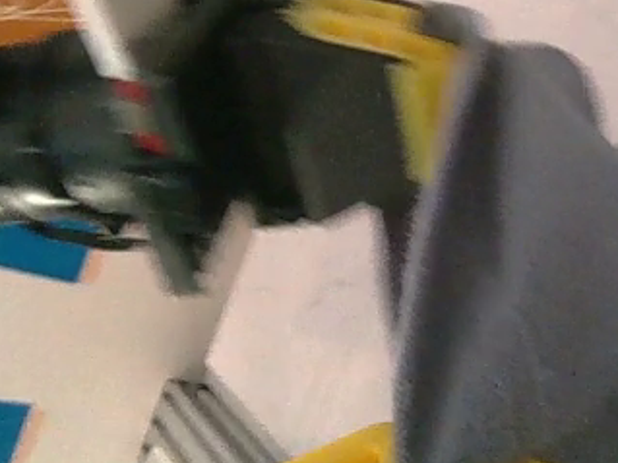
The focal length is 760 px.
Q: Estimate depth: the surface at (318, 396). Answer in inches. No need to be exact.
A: 24 inches.
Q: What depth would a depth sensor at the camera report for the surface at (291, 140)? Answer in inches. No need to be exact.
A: 8 inches.
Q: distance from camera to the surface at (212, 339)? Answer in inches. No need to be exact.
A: 33 inches.
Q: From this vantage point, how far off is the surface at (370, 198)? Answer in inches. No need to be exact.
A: 8 inches.
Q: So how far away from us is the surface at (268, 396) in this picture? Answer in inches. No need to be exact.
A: 26 inches.
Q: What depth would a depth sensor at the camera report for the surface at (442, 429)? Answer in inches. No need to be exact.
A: 3 inches.
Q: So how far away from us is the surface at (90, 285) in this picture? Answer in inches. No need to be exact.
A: 30 inches.
